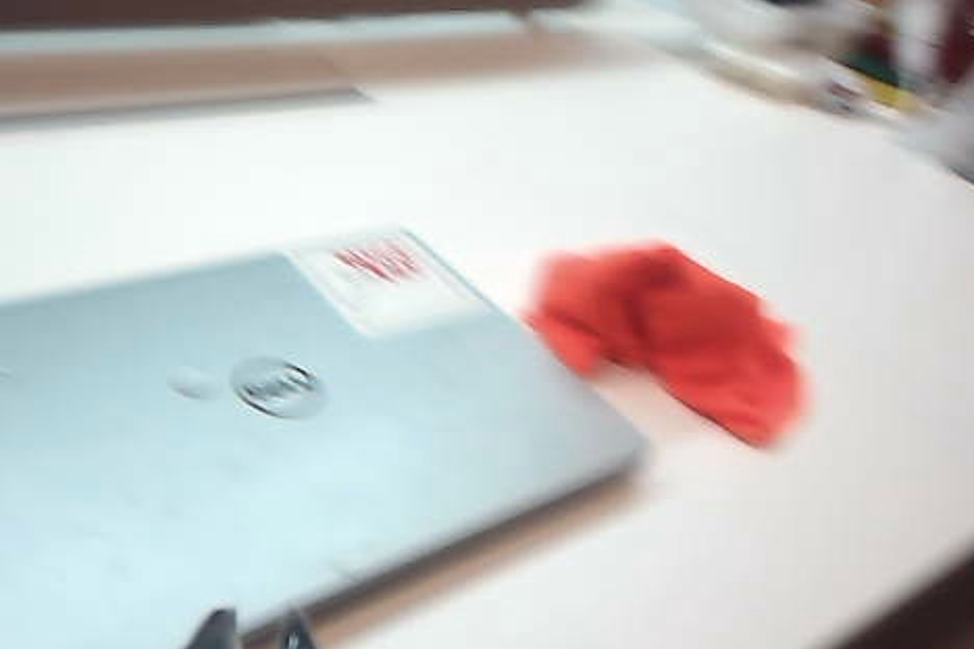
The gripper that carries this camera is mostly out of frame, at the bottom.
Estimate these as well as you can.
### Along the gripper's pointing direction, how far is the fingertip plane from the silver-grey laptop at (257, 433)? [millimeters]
283 millimeters

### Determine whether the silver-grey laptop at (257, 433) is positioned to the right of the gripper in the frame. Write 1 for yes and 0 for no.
0

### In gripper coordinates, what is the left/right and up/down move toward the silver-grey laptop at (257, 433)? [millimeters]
37 millimeters to the left; 202 millimeters down

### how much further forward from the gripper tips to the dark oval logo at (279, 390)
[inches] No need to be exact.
12 inches

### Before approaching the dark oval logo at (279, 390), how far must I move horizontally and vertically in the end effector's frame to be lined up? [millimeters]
29 millimeters to the left; 201 millimeters down

